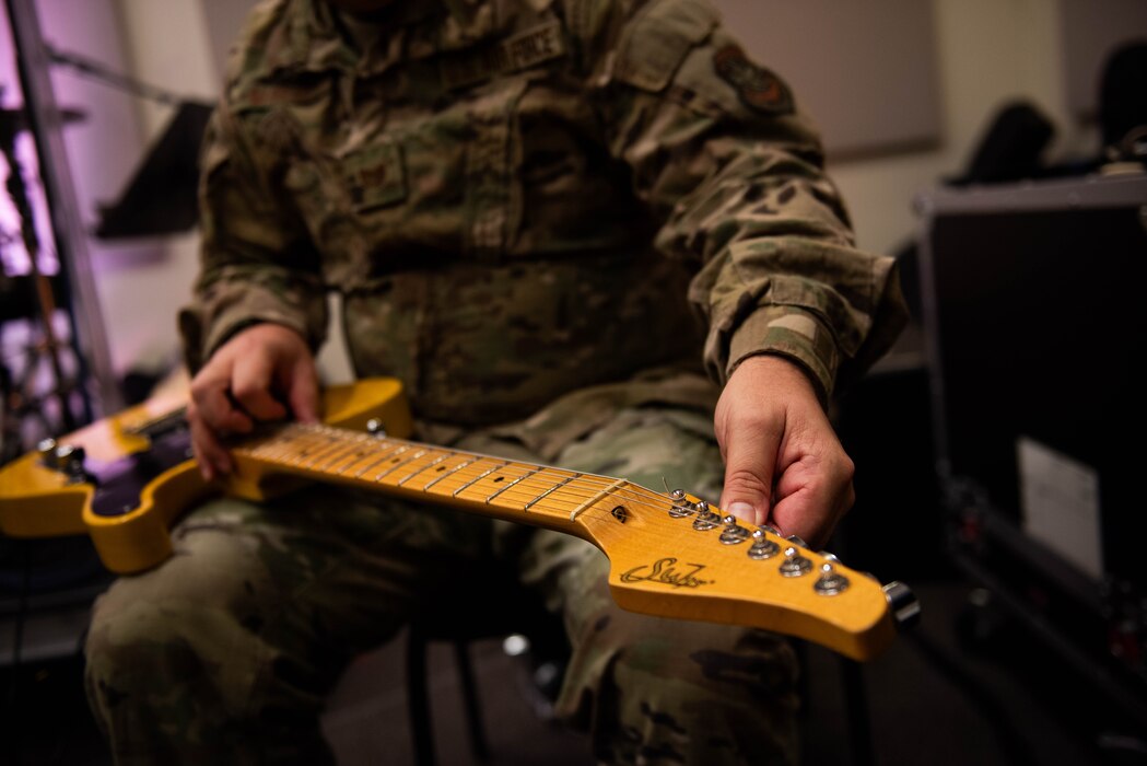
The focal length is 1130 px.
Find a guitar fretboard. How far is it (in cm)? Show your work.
Position in the image: (448, 476)
Edge pixels: (238, 448), (665, 510)
Size in pixels = √((665 − 238)² + (510 − 448)²) = 431 px
Actual size ≈ 31.6 cm
Distance from the camera = focal length × actual size ÷ size in pixels = 1130 × 31.6 ÷ 431 = 82.8 cm
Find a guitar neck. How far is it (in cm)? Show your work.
Position in the image: (617, 525)
Edge pixels: (236, 447), (902, 622)
Size in pixels = √((902 − 236)² + (622 − 447)²) = 689 px
Actual size ≈ 41.7 cm
Distance from the camera = focal length × actual size ÷ size in pixels = 1130 × 41.7 ÷ 689 = 68.4 cm
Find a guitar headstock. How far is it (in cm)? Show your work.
Position in the image: (746, 578)
Edge pixels: (589, 534), (911, 622)
Size in pixels = √((911 − 589)² + (622 − 534)²) = 334 px
Actual size ≈ 18.4 cm
Distance from the camera = focal length × actual size ÷ size in pixels = 1130 × 18.4 ÷ 334 = 62.3 cm
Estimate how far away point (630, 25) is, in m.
1.03
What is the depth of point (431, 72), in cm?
115.0
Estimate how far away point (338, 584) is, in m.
1.06
